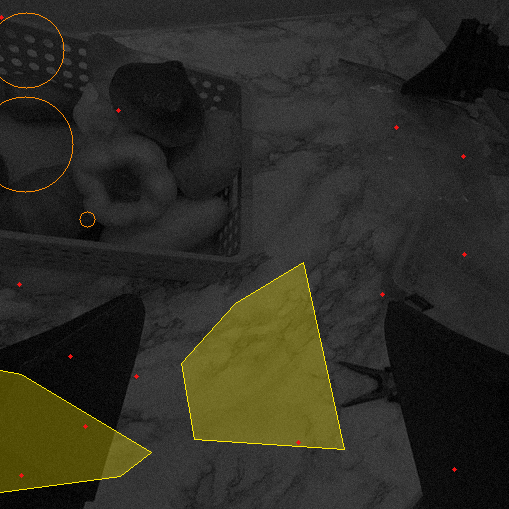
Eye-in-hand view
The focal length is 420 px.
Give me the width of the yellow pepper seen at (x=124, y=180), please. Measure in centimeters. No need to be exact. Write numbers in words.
seven centimetres

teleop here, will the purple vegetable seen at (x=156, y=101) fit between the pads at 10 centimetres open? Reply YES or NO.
YES

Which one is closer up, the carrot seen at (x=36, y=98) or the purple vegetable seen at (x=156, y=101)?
the purple vegetable

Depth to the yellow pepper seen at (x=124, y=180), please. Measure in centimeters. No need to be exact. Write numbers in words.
thirty-one centimetres

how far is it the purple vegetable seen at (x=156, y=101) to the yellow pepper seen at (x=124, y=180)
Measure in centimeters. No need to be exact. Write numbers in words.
six centimetres

